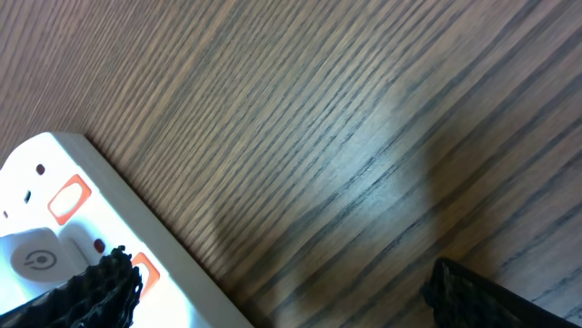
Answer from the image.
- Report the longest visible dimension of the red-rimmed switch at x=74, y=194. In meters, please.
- about 0.021 m
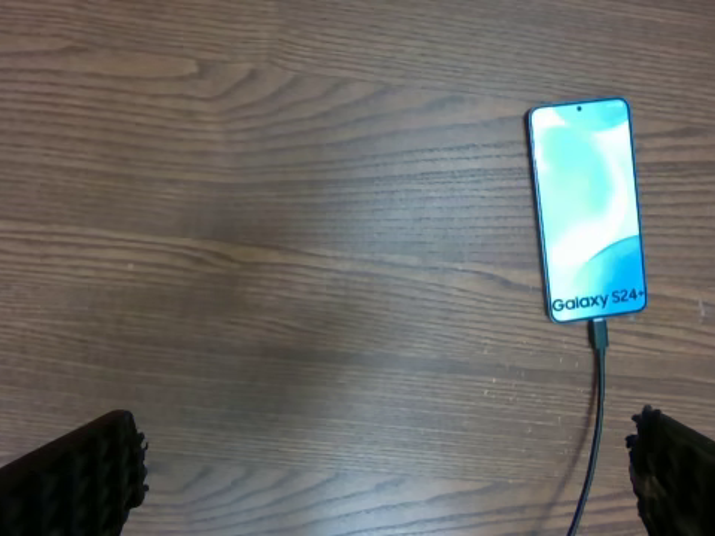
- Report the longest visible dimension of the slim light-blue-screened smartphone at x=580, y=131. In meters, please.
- about 0.155 m
